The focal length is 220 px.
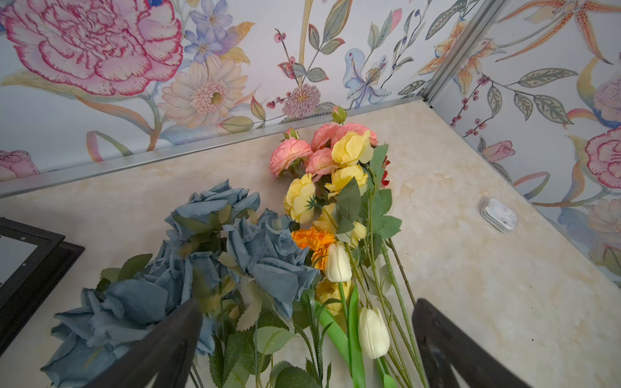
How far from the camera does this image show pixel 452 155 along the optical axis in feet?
1.76

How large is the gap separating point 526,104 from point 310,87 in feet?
1.75

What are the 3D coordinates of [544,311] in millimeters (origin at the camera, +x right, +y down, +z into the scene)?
(396, 191, 363)

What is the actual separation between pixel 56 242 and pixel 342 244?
310 millimetres

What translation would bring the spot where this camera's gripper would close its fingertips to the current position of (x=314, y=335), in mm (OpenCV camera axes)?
(7, 92, 133)

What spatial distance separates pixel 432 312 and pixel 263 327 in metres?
0.15

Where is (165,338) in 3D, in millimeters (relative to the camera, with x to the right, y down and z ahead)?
(-48, 47, 73)

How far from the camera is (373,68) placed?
0.49m

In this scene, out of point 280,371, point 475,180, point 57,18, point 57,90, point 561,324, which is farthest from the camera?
point 475,180

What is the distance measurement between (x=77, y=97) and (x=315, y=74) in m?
0.35

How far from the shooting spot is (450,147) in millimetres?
552

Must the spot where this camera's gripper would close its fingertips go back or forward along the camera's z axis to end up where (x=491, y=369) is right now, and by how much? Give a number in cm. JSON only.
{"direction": "back", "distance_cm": 3.5}

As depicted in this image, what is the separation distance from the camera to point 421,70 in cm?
60.3

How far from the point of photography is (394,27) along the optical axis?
437 mm

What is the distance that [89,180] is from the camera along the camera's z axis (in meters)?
0.31

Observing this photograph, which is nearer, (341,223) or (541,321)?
(341,223)

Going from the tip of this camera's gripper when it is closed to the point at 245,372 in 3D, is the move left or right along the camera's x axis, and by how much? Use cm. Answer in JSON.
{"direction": "left", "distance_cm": 5.4}

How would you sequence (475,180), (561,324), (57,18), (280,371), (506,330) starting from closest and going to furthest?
(280,371), (57,18), (506,330), (561,324), (475,180)

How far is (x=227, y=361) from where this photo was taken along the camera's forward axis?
0.605 ft

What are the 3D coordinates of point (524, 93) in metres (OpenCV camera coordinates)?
(0.523, -0.216, 0.525)

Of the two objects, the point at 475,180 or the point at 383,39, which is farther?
the point at 475,180

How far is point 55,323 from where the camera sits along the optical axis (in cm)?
22.5

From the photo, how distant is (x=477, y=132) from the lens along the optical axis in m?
0.63

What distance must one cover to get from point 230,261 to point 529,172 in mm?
742

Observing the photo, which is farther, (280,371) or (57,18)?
(57,18)

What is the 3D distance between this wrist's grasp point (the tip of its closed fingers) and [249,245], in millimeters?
94

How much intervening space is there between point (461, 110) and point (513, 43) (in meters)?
0.17
